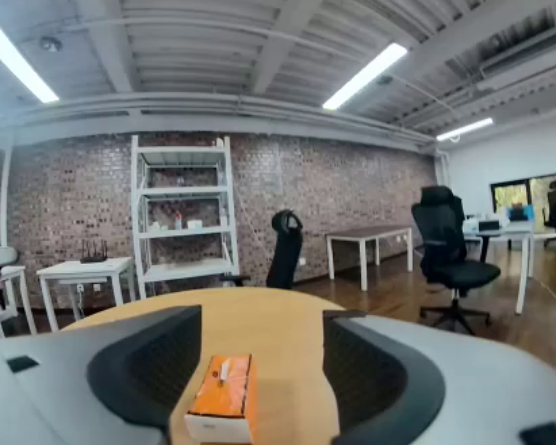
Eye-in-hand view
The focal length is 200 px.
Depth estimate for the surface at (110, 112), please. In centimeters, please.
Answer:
The depth of the surface at (110, 112) is 208.2 cm.
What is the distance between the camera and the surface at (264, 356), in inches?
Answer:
The surface at (264, 356) has a depth from the camera of 18.5 in.
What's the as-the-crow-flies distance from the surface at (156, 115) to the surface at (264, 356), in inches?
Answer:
Going straight from the surface at (156, 115) to the surface at (264, 356) covers 121.7 in.
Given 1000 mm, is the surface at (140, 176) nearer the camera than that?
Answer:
No
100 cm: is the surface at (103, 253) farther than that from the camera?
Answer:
Yes
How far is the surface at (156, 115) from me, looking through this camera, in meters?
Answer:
The surface at (156, 115) sits 2.344 m from the camera.
